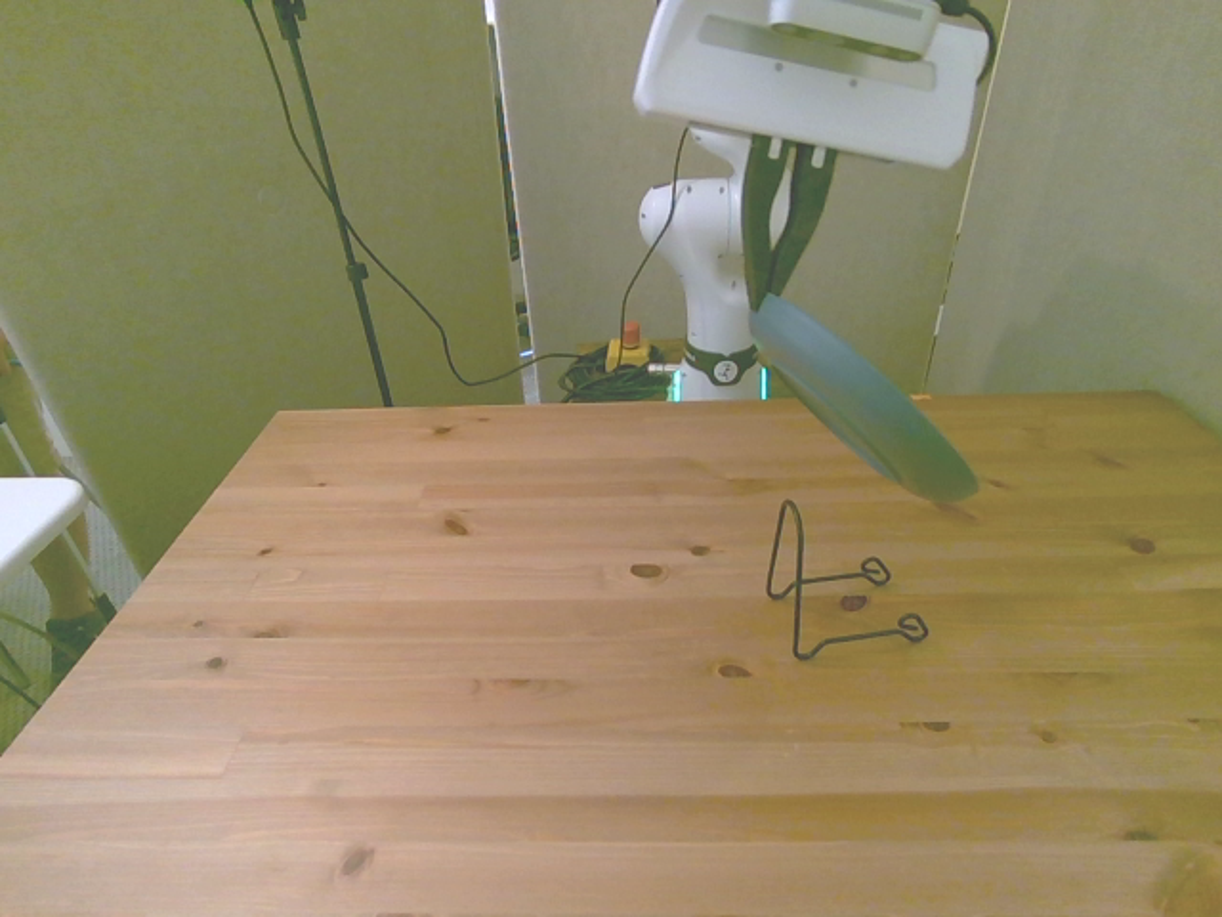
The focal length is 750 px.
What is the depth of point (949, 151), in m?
0.43
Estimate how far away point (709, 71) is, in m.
0.41
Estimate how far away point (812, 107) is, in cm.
42.2
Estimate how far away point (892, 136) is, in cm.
42.9
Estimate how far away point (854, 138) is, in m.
0.43
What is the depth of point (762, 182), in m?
0.44
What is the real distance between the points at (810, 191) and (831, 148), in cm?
2.6
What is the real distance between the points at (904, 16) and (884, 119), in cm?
5.3
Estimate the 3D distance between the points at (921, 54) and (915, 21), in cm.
1.7
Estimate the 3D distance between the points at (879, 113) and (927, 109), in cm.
2.8
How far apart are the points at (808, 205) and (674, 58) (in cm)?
11.3
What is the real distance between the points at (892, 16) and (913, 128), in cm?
6.0
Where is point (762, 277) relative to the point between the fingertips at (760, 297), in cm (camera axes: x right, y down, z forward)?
-0.2, -0.9, -1.4
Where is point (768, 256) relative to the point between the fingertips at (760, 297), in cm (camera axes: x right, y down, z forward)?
0.1, -2.0, -1.7
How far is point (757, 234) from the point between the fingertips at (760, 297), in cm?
4.0
